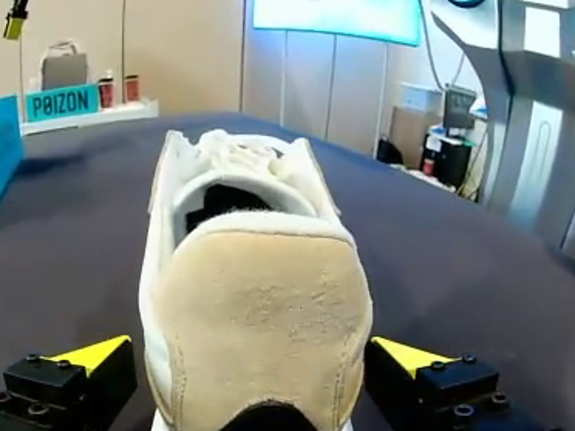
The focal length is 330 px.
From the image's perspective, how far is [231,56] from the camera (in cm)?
201.2

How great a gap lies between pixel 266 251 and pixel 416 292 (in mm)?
215

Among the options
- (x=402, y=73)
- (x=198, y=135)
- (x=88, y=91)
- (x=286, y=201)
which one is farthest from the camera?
(x=402, y=73)

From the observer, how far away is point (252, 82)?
215.6cm

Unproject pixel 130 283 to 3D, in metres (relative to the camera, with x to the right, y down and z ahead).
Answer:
(-0.117, 0.051, 0.222)

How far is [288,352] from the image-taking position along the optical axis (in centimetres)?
6.3

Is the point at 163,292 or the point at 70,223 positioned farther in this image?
the point at 70,223

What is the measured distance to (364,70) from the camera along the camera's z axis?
2566 millimetres

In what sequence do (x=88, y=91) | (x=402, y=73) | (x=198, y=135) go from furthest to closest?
(x=402, y=73) → (x=88, y=91) → (x=198, y=135)

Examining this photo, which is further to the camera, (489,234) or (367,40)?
(367,40)

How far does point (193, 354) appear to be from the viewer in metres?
0.062

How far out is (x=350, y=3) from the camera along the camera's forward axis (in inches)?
65.40

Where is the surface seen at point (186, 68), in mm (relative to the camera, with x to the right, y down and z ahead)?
(-654, -985, 1947)

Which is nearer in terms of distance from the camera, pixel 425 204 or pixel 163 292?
pixel 163 292

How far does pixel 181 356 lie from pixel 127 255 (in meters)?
0.224

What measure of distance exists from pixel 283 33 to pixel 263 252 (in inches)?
87.68

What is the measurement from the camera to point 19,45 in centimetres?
142.4

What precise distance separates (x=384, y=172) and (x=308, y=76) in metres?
2.129

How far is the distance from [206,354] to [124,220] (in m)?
0.294

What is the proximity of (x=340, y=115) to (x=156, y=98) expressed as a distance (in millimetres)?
1515

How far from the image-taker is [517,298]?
0.787 feet

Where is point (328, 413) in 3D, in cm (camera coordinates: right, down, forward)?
(1.0, 4.5, 6.4)

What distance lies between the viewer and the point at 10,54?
1.419 metres
